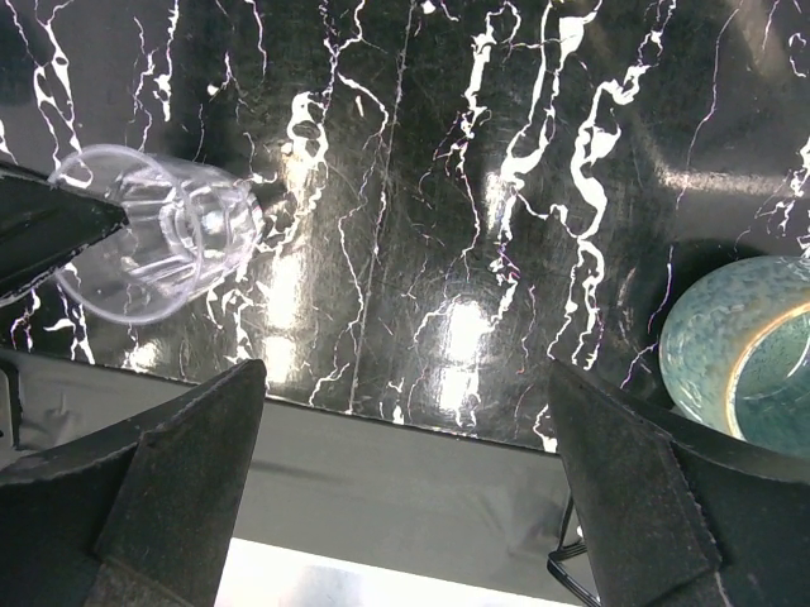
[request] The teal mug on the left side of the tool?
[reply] no
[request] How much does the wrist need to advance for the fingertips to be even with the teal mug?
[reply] about 5.4 cm
